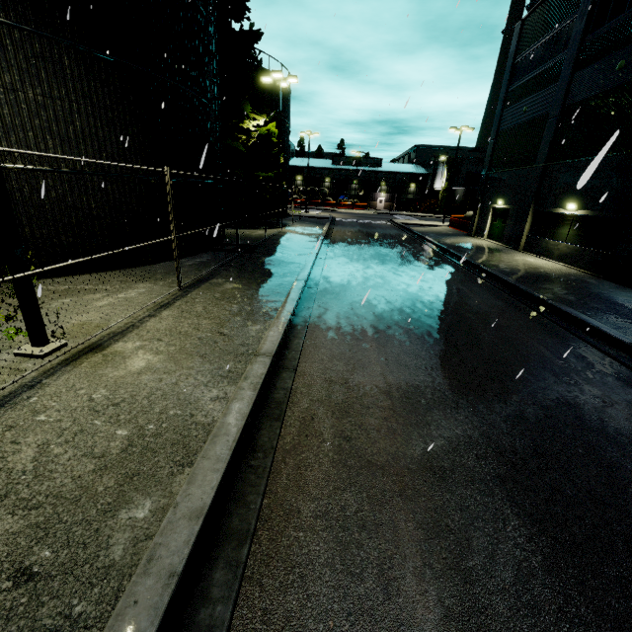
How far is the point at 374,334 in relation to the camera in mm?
7184

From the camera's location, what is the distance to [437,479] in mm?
3557

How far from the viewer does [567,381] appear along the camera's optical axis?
5727mm

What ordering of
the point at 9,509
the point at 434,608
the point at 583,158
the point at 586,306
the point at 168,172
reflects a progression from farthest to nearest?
the point at 583,158, the point at 586,306, the point at 168,172, the point at 9,509, the point at 434,608

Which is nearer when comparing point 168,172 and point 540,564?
point 540,564

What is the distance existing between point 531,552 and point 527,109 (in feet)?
89.4

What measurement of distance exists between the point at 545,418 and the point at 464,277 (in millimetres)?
9266

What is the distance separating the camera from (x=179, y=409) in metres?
4.66

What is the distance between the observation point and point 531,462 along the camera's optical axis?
387cm

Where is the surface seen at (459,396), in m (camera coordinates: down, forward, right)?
(1.30, 5.09, 2.32)

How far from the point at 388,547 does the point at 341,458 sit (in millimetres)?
1056

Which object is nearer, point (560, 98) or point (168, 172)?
point (168, 172)

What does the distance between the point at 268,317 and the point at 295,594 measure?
20.3 ft

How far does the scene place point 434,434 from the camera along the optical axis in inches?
166

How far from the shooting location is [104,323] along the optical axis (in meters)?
6.60

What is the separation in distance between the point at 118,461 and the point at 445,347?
604 cm

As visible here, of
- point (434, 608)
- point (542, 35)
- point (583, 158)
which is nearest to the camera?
point (434, 608)

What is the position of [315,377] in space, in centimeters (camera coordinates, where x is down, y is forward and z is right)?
(105, 536, -1)

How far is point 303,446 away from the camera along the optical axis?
3.89 m

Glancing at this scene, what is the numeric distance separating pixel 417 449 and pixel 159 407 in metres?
3.64

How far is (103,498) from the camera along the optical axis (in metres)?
3.32

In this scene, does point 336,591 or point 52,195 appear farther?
point 52,195

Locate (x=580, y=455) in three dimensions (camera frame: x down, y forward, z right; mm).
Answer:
(1781, 4027, 3367)
